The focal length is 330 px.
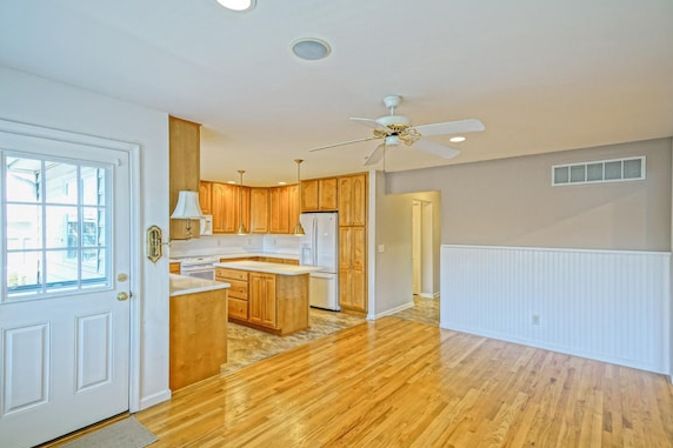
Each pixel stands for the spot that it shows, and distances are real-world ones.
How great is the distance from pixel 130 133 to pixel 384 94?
6.65ft

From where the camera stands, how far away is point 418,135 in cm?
253

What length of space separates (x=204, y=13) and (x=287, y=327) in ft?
13.0

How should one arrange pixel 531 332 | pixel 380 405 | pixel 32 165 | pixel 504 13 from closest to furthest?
pixel 504 13 < pixel 32 165 < pixel 380 405 < pixel 531 332

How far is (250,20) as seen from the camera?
161 centimetres

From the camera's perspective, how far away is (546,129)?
332 cm

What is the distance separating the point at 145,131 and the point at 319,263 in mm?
3913

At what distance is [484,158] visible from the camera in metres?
4.59

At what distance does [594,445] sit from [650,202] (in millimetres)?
2798

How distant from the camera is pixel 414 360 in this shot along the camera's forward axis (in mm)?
3770

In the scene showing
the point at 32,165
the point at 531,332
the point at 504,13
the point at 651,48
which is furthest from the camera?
the point at 531,332

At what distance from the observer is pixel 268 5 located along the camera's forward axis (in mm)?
1503

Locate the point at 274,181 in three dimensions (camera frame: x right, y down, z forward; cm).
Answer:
(-128, -87, 693)

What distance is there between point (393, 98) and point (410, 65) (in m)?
0.44

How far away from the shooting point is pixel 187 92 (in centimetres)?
245

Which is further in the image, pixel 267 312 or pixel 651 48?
pixel 267 312

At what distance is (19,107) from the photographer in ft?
7.13

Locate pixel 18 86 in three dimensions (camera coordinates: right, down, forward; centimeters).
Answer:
(-204, -88, 216)

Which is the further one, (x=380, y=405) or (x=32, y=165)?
(x=380, y=405)

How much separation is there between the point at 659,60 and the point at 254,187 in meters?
6.84

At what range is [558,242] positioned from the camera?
13.8 ft

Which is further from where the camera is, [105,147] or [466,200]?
[466,200]

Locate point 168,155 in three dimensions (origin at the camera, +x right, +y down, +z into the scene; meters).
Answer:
(-1.47, -0.59, 2.95)
